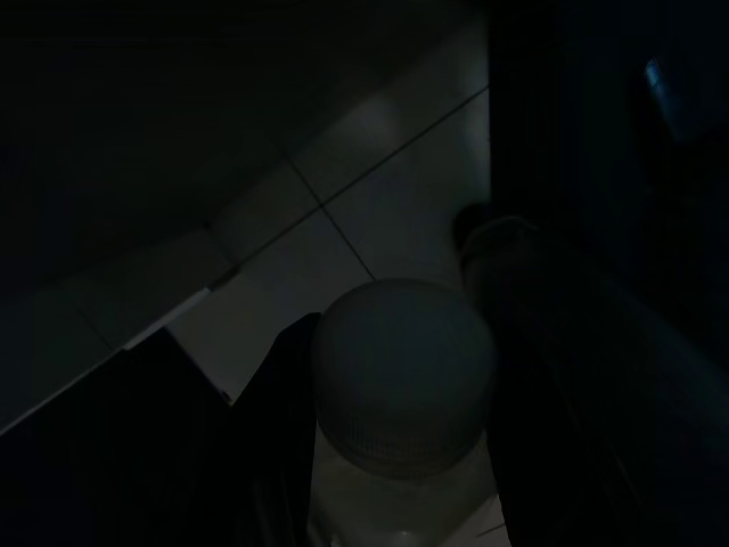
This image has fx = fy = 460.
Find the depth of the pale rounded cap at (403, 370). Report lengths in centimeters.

Around 7.7 cm.

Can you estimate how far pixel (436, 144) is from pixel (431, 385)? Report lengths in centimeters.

Around 55.8 cm.

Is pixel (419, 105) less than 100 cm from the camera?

Yes.

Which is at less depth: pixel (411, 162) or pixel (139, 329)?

Pixel (139, 329).

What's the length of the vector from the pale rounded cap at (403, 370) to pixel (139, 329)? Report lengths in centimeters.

Around 42.0 cm.

